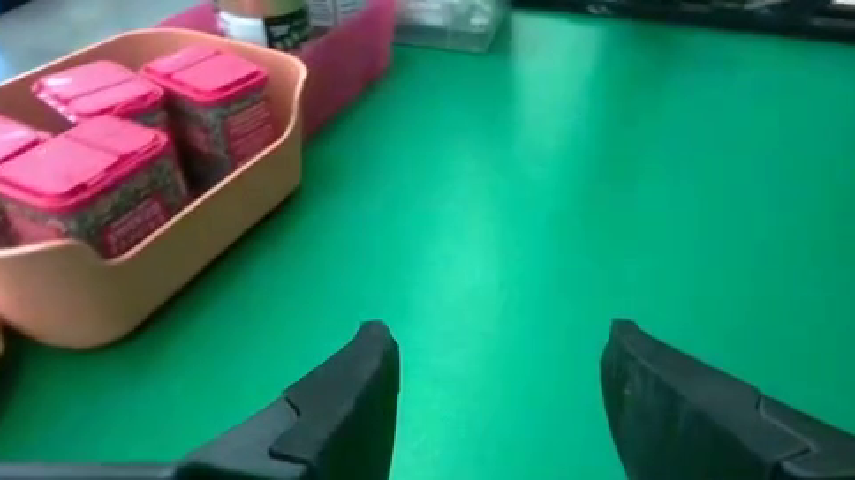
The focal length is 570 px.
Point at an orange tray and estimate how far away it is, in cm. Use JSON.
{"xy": [76, 299], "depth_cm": 25.8}
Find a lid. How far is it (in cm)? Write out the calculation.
Pixel: (205, 73)
Edges: (155, 60), (255, 89)
Size in the image = sqrt((255 - 155)^2 + (89 - 60)^2) = 104 px
Real size ≈ 6.1 cm
Distance from the camera = focal length * real size / size in the image = 570 * 6.1 / 104 = 33.4 cm
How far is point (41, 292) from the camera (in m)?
0.251
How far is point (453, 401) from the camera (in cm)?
27.1
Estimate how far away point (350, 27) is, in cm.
46.3
